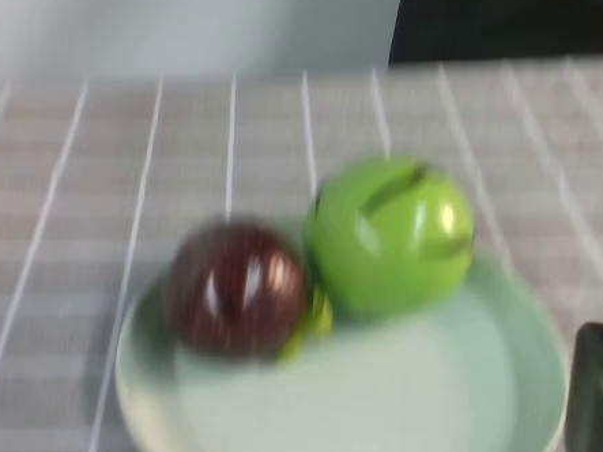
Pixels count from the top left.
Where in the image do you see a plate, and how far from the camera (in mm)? (438, 417), 352 mm
